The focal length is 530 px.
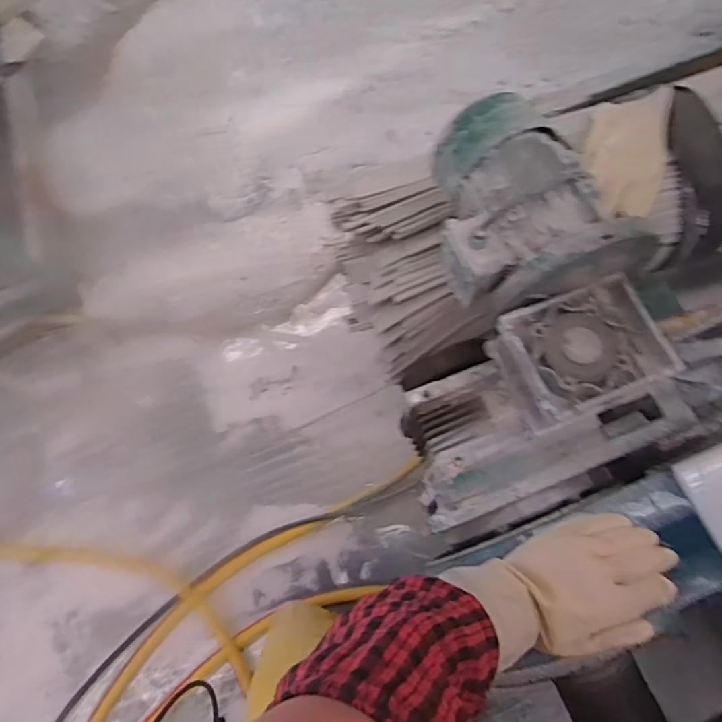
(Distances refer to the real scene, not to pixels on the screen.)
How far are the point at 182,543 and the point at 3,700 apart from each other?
0.51m

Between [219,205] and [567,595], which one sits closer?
[567,595]

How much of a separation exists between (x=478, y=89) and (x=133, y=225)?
1109 mm

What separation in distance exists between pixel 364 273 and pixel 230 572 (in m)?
0.80

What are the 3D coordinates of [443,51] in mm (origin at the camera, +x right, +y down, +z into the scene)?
(265, -994, 1717)

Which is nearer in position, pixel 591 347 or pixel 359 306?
pixel 591 347

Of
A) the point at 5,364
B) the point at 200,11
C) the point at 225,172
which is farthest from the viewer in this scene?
the point at 200,11

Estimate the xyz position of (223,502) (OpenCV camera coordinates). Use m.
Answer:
(-0.329, 0.339, 1.283)

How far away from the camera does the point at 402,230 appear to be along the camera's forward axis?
0.80 metres

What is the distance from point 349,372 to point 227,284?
0.44 m

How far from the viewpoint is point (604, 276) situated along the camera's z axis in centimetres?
57.6

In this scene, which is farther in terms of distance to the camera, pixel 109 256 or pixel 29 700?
pixel 109 256

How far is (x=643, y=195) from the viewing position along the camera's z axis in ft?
2.42

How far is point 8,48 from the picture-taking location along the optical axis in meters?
1.55

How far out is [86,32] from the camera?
69.60 inches

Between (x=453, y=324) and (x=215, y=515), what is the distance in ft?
2.61

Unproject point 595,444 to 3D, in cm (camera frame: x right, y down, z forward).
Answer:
(26.8, 9.6, 61.1)

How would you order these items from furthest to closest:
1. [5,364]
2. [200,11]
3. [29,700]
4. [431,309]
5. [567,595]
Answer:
[200,11] → [5,364] → [29,700] → [431,309] → [567,595]

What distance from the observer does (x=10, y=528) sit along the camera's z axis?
132.7cm

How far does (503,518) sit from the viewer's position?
604 mm

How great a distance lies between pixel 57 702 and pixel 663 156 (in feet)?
5.17

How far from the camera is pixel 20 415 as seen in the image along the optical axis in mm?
1398

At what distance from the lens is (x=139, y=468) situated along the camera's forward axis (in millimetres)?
1330
